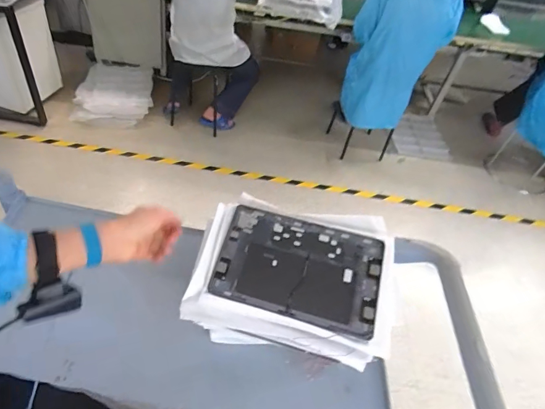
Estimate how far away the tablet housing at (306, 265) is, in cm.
62.8
